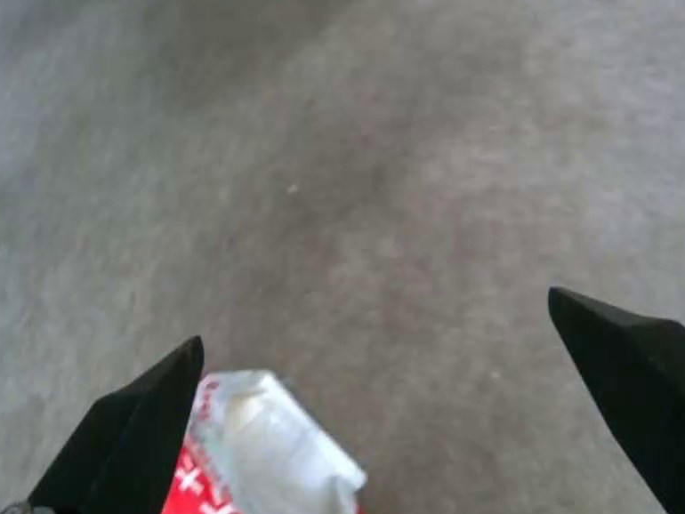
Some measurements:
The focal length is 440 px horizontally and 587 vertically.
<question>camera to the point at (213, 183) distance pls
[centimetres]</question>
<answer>about 31.5 centimetres</answer>
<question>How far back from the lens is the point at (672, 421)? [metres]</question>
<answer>about 0.084 metres</answer>
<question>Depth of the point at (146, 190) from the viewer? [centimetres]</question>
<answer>about 31.4 centimetres</answer>
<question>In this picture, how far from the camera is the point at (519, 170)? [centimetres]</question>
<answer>about 31.4 centimetres</answer>
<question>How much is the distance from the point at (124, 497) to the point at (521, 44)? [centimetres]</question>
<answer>about 37.1 centimetres</answer>
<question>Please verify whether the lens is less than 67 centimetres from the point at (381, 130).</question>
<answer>yep</answer>
